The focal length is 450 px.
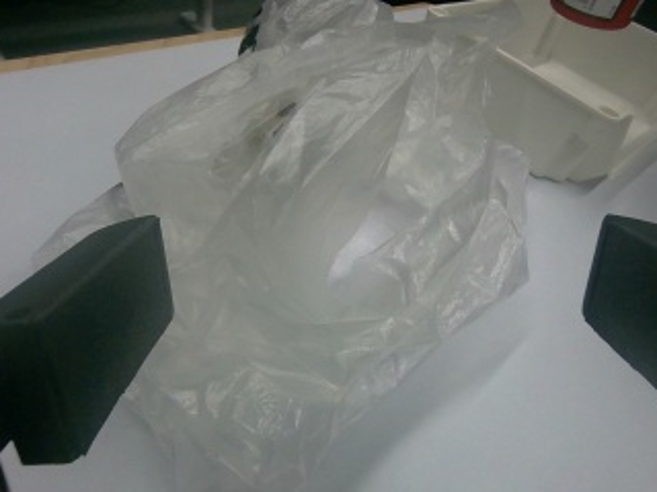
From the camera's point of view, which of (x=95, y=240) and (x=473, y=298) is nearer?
(x=95, y=240)

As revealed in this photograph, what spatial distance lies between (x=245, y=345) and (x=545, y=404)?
0.572ft

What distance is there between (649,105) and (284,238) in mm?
552

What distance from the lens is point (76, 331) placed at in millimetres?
64

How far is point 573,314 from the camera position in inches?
11.45

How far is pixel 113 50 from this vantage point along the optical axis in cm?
40.8

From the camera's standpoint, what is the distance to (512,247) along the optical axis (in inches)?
9.22

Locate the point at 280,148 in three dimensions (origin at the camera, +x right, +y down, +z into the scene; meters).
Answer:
(-0.016, -0.032, 0.149)

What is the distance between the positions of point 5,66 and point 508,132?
0.419m

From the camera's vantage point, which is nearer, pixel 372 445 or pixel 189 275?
pixel 189 275

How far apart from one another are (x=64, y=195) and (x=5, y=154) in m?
0.054

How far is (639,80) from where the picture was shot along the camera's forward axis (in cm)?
50.9

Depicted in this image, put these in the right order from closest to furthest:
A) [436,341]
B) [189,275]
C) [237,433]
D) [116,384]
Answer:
[116,384]
[237,433]
[189,275]
[436,341]

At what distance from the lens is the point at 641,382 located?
26.3 cm

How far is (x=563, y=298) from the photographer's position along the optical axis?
0.299 metres

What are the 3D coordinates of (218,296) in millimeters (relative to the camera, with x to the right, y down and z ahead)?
(-41, 19, 169)

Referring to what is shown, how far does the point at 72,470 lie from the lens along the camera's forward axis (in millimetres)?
180
